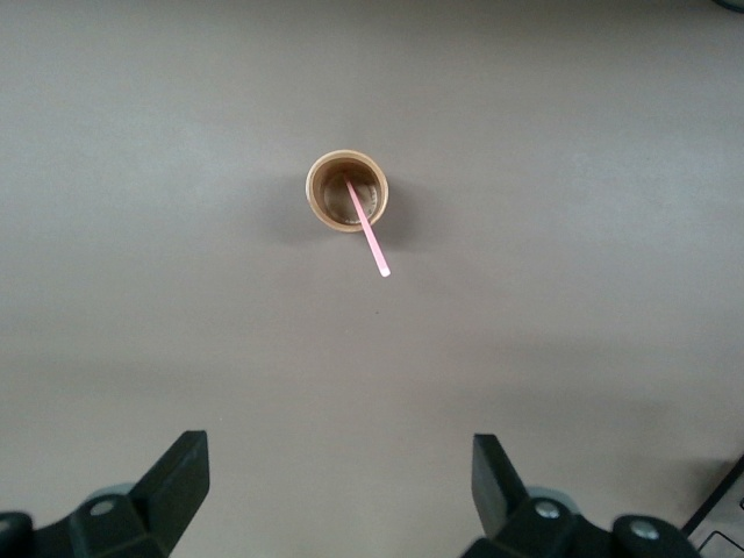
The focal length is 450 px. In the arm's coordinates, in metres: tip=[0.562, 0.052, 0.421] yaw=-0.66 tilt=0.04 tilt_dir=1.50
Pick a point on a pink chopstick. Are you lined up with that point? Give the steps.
Pink chopstick: at (384, 267)
Where the gripper would land: (370, 299)
Error right in the picture ≈ 0.017 m
Error up in the picture ≈ 0.051 m
Picture right, in the arm's axes = (cos(yaw), sin(yaw)) = (cos(-0.66), sin(-0.66)) = (0.790, -0.613)
Picture up, in the arm's axes = (-sin(yaw), cos(yaw)) = (0.613, 0.790)
Move = error right × picture right + error up × picture up = 0.017 × (0.790, -0.613) + 0.051 × (0.613, 0.790) = (0.045, 0.030) m
Target = tip + move = (0.562, 0.052) + (0.045, 0.030) = (0.607, 0.082) m
Length of the move = √(0.045² + 0.030²) = 0.054 m
Lined up (within 0.02 m)? 0.054 ≥ 0.02, so no
